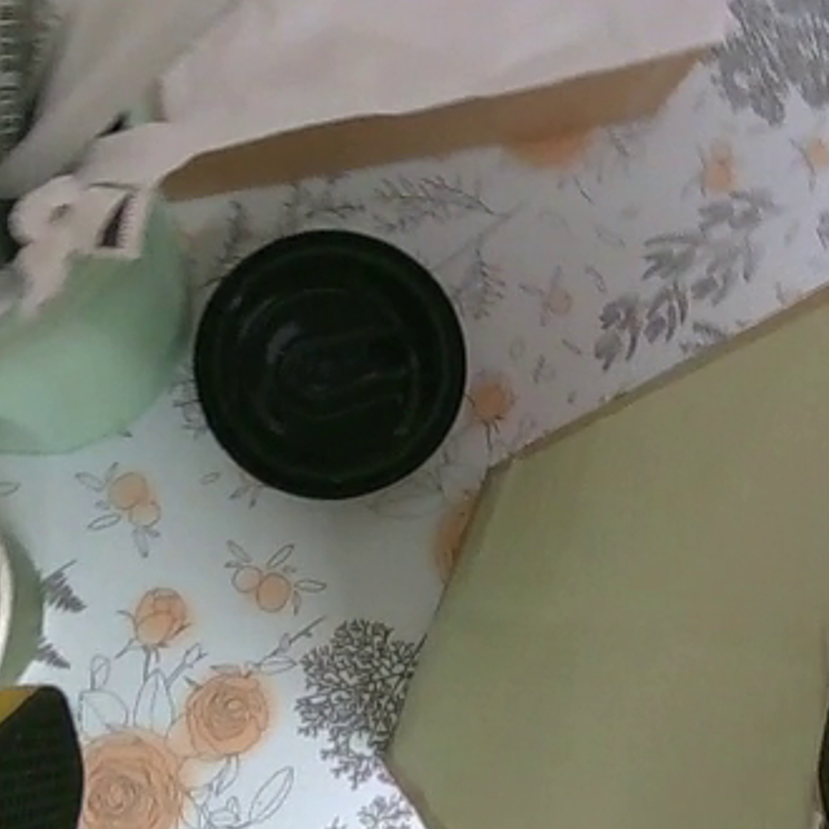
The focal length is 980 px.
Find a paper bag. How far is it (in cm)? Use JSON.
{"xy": [717, 551], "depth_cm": 14.8}
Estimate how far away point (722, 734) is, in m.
0.125
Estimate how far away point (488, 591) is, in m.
0.284
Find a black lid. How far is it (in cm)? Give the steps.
Position in the image: (332, 368)
Edge pixels: (197, 365), (465, 365)
Apparent span = 465 - 197 = 268 px
Real span ≈ 8.9 cm
Distance from the camera = focal length * real span / apparent span = 980 * 8.9 / 268 = 32.5 cm
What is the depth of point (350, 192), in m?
0.376
